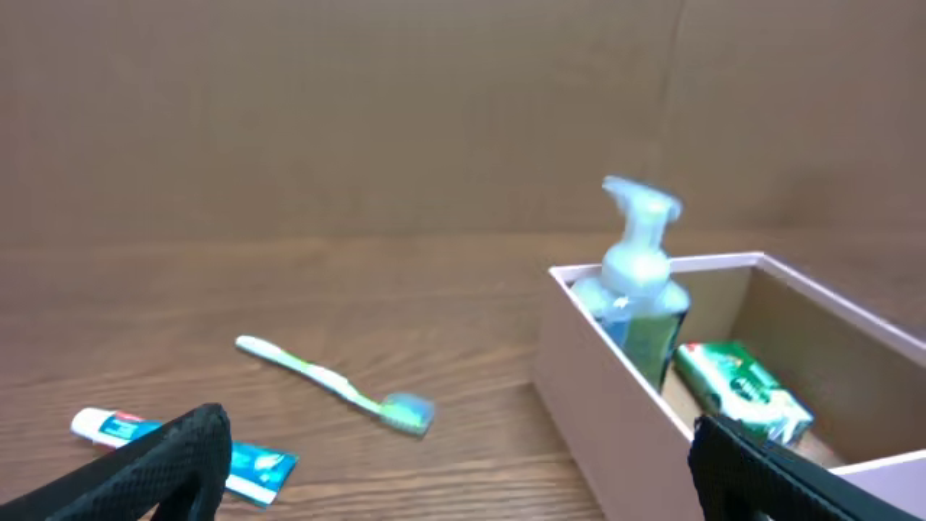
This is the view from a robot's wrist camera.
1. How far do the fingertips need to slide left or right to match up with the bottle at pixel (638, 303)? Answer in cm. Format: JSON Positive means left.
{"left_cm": -11.3}
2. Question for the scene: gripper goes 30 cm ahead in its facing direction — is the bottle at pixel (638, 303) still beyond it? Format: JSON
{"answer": false}
